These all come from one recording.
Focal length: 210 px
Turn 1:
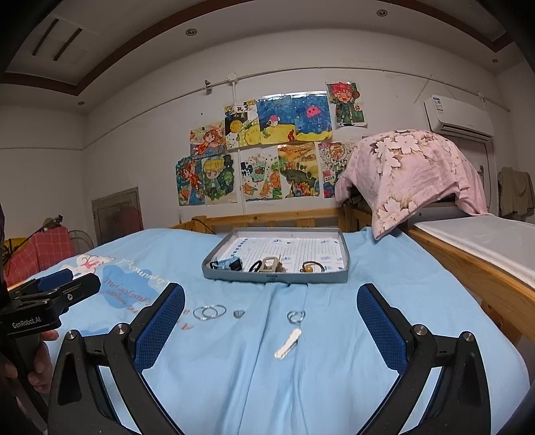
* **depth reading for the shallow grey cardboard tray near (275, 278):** 43.2 cm.
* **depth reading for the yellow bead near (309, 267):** 43.8 cm.
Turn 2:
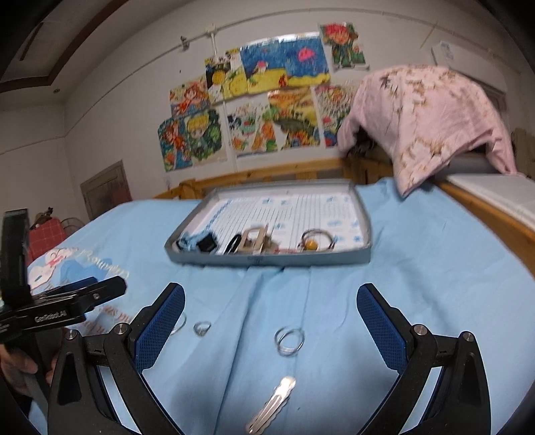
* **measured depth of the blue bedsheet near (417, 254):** 19.7 cm.
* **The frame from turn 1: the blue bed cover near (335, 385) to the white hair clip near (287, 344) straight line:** 9.0 cm.
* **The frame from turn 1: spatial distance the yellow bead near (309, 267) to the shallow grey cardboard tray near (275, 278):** 7.7 cm.
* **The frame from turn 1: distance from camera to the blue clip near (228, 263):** 46.6 cm.
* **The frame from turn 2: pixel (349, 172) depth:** 106.9 cm.
